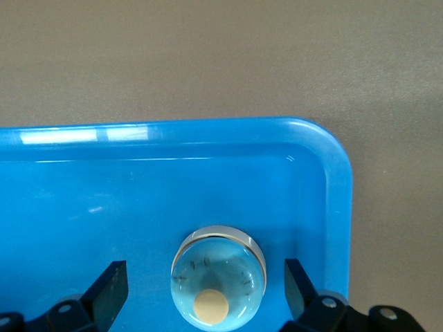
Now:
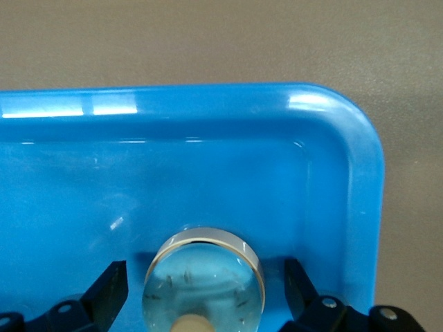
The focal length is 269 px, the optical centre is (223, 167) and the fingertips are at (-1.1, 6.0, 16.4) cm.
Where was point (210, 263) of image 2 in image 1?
[222, 252]
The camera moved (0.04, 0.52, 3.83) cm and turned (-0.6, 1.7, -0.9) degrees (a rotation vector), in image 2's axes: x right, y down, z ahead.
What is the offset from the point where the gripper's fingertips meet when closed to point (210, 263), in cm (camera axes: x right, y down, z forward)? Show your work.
Same point in image 1: (222, 252)
Lens distortion: small
With the camera's turn undone = (222, 252) rotated by (0.6, -1.7, 0.9) degrees = (213, 249)
Shift in y = 249 - 263 = -14 px
Pixels from centre = 249 - 167 = 82 px
Depth = (focal length * move down - pixels from centre * move ahead) / shift = (269 * 0.52 - 82 * 3.83) / (-14) = (139.88 - 314.06) / (-14) = -174.18 / (-14) = 12.4 cm
Right of the camera = (x - centre x) * depth / focal length = (210 - 223) * 12.4 / 269 = -0.6 cm
Down from the camera = (y - centre y) * depth / focal length = (263 - 167) * 12.4 / 269 = 4.4 cm
From the fingertips = (right, down, depth) - fingertips = (-0.6, 4.4, 12.4) - (-1.1, 6.0, 16.4) = (0.5, -1.6, -4.0) cm
Between the fingers? no
